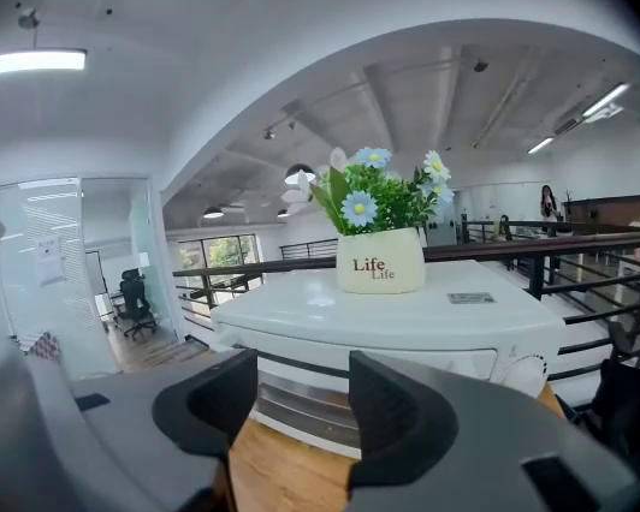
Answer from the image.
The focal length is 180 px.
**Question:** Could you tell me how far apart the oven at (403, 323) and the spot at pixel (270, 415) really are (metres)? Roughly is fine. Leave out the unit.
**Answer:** 0.32

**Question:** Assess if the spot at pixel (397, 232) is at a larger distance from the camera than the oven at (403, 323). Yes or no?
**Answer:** Yes

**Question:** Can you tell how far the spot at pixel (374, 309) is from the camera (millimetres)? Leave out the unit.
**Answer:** 188

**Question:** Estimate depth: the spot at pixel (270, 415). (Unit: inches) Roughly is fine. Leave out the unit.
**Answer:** 11

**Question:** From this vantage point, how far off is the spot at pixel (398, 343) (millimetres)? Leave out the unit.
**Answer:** 142

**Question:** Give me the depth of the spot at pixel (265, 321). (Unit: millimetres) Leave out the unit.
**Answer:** 202

